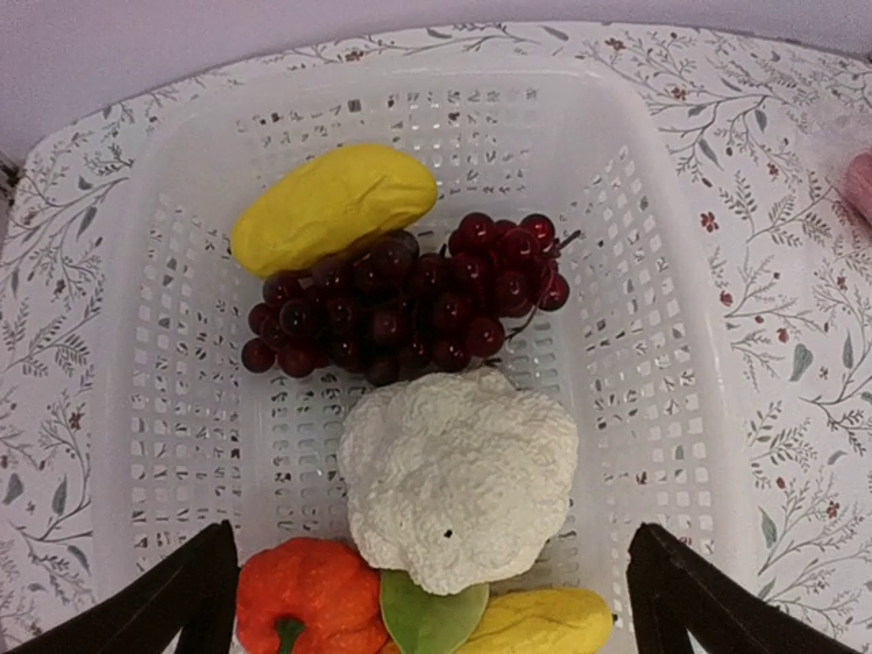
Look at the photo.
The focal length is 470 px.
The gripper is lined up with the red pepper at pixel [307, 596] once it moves 56mm to the left and 101mm down.
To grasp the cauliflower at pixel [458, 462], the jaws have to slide right.
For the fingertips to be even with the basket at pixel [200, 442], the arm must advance 106mm.
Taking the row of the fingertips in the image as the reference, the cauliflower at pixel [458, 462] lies above it.
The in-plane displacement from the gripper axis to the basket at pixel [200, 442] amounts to 121mm to the left and 63mm down.
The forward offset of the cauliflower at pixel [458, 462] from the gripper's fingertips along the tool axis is 75mm.
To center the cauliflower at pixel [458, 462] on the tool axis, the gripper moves 10mm to the right and 41mm down.
